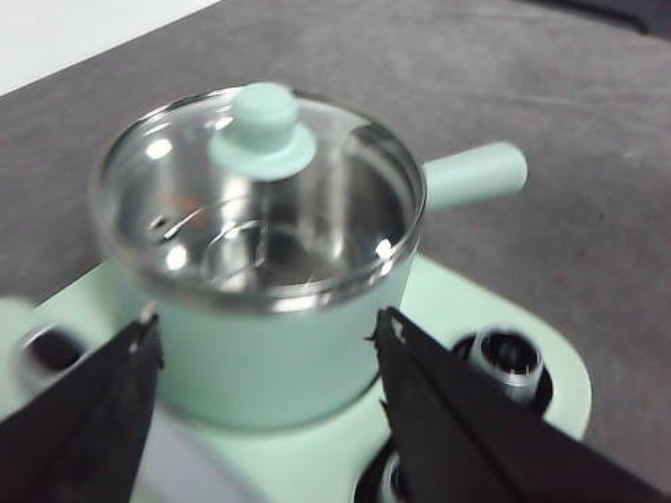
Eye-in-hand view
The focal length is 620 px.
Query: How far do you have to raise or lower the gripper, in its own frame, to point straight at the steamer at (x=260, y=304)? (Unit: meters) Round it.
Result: 0.06 m down.
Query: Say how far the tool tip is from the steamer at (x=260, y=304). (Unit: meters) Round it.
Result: 0.12 m.
